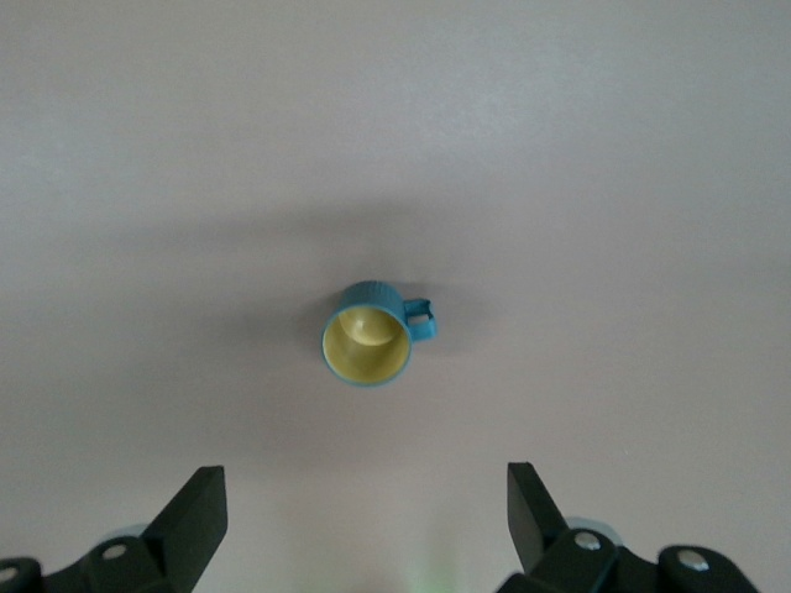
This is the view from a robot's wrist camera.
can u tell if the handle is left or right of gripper right
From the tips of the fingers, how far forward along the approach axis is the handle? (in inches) 13.6 in
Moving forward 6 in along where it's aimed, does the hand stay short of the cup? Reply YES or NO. YES
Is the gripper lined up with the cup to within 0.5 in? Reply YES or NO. NO
